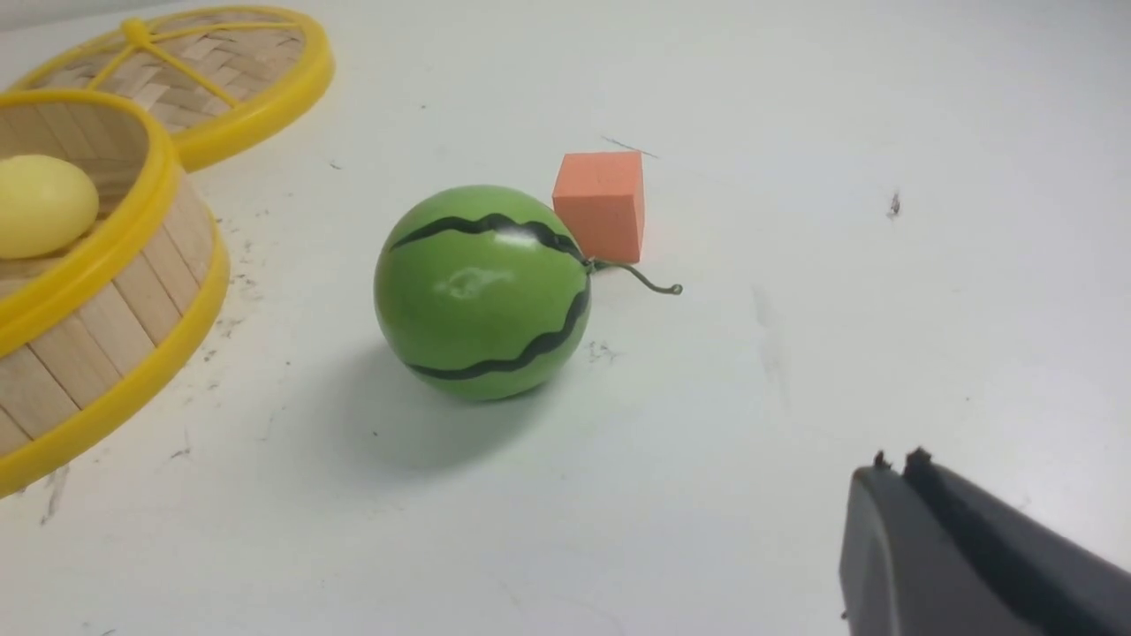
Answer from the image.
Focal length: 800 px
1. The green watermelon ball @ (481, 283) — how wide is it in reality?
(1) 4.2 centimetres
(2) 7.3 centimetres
2
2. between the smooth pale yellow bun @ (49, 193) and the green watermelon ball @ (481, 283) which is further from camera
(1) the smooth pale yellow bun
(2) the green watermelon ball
1
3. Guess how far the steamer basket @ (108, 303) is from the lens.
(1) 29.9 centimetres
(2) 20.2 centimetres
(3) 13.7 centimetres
1
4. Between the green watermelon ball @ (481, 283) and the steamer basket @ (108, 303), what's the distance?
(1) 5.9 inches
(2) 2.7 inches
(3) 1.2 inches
1
